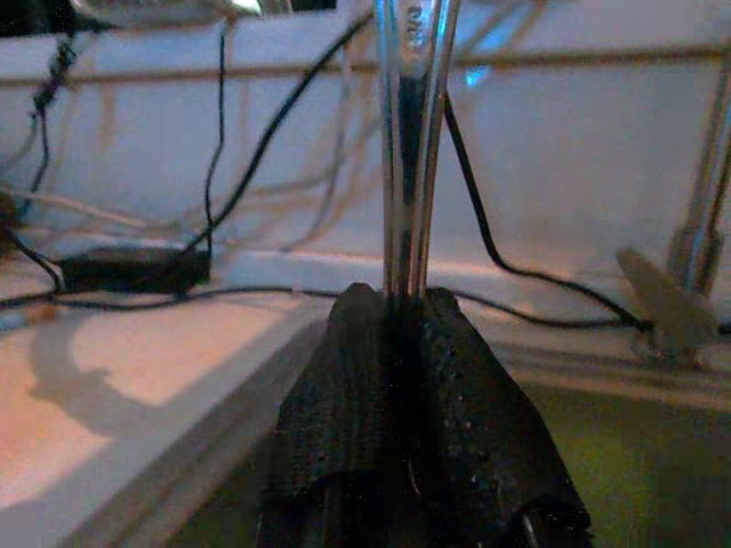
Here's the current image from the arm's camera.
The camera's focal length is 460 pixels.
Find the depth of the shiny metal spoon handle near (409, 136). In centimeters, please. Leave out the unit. 7.7
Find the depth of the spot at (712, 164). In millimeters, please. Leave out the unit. 276
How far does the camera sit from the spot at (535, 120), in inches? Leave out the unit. 13.2
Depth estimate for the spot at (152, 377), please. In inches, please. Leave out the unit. 11.8
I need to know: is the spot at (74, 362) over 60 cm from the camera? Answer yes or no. no
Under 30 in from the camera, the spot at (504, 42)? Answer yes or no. yes
